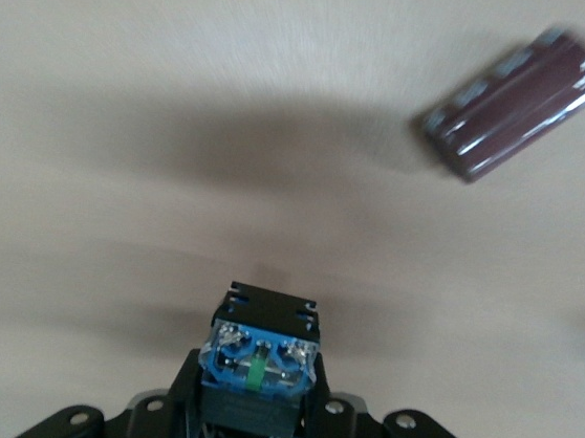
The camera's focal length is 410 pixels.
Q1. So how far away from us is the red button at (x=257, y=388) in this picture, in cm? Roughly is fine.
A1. 13 cm.

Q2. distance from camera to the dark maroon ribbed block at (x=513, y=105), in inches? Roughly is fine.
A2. 5 in.

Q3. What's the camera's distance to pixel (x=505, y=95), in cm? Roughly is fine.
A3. 14 cm.

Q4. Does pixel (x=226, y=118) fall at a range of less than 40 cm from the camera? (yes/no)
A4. Yes.

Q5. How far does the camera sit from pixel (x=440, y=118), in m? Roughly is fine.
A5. 0.14 m.

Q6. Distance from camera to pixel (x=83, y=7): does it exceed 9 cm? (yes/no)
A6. Yes.

